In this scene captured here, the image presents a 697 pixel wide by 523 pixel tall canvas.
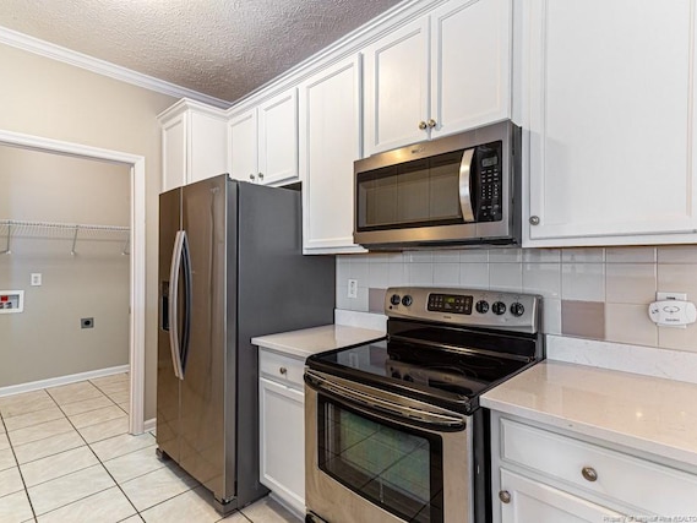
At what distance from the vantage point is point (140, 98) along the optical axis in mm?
2762

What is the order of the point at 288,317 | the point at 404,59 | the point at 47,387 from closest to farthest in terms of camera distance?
1. the point at 404,59
2. the point at 288,317
3. the point at 47,387

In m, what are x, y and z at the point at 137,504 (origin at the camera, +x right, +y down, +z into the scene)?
(-1.06, 1.22, 1.93)

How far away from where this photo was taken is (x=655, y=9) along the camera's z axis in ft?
3.70

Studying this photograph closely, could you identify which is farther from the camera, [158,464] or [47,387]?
[47,387]

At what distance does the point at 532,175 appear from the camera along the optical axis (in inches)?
53.4

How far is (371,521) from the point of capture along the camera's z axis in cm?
138

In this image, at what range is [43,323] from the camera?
12.1 feet

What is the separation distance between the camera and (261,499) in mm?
1994

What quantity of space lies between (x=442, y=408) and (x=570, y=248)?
0.73 m

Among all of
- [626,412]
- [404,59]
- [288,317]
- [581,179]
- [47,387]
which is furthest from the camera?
[47,387]

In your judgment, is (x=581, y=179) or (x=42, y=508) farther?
(x=42, y=508)

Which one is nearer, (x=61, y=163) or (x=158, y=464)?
(x=158, y=464)

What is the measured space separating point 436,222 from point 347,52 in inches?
41.6

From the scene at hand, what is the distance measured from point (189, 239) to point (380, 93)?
1.23 meters

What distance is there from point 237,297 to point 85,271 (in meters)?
2.96

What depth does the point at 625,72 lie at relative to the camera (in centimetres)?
118

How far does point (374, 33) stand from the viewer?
1.81m

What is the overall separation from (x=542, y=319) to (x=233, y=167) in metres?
2.14

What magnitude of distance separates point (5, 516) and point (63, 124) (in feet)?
7.15

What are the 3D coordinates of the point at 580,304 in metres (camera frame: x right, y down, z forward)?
(0.89, 0.17, 1.51)

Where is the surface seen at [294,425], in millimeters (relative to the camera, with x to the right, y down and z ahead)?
(-245, 743, 1755)

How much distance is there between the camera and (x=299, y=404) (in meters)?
1.73
